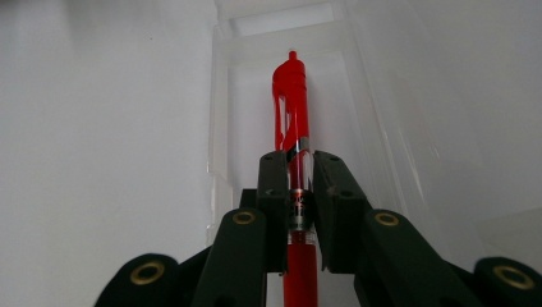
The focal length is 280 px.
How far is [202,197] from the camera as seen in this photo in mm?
132

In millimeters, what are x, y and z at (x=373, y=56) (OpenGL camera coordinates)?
(56, 53, -151)

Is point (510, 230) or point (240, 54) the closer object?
point (510, 230)

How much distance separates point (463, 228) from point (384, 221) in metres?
0.067

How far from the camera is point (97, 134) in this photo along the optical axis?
0.517 ft

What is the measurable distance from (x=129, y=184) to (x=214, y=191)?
0.150ft

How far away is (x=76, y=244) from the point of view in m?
0.131

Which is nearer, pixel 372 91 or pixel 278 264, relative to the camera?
pixel 278 264

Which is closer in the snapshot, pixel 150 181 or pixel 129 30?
pixel 150 181

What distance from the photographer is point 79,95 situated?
0.569 feet

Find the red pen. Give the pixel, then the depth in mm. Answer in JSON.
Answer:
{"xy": [292, 109], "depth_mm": 104}

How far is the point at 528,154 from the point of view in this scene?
0.118 meters

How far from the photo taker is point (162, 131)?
0.498 ft

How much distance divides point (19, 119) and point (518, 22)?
11.53 inches

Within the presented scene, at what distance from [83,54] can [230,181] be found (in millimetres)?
147

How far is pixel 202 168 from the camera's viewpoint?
0.139 metres

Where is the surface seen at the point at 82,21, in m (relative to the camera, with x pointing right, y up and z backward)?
(-0.141, 0.099, -0.206)

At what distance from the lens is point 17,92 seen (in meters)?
0.183
